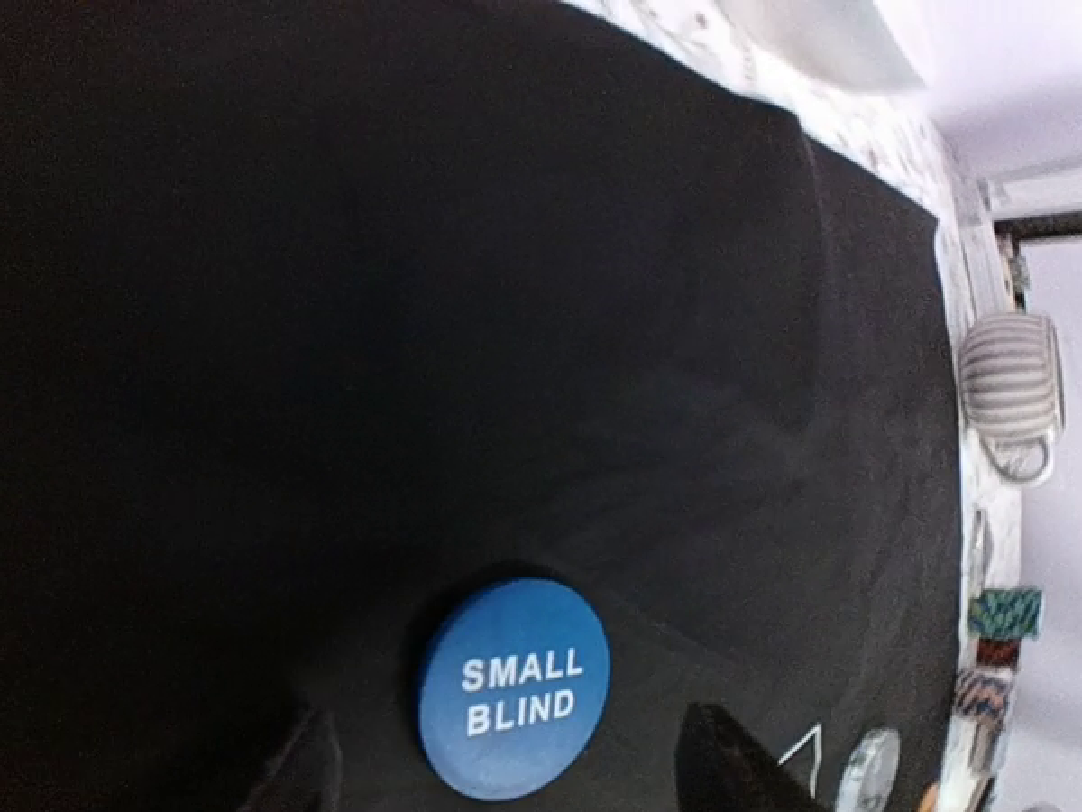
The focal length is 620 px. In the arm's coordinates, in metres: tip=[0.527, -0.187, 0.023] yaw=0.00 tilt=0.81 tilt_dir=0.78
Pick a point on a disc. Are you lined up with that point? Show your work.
Disc: at (513, 688)
Where the gripper would land, going straight down: (453, 705)
Error right in the picture ≈ 0.014 m
Error up in the picture ≈ 0.001 m
Picture right, in the arm's axes = (cos(yaw), sin(yaw)) = (cos(0.00), sin(0.00)) = (1.000, 0.000)
Picture up, in the arm's axes = (-sin(yaw), cos(yaw)) = (0.000, 1.000)
Move = error right × picture right + error up × picture up = 0.014 × (1.000, 0.000) + 0.001 × (0.000, 1.000) = (0.014, 0.001) m
Goal = tip + move = (0.527, -0.187) + (0.014, 0.001) = (0.541, -0.186) m
Length of the move = √(0.014² + 0.001²) = 0.014 m
Lined up (within 0.02 m)? 0.014 < 0.02, so yes
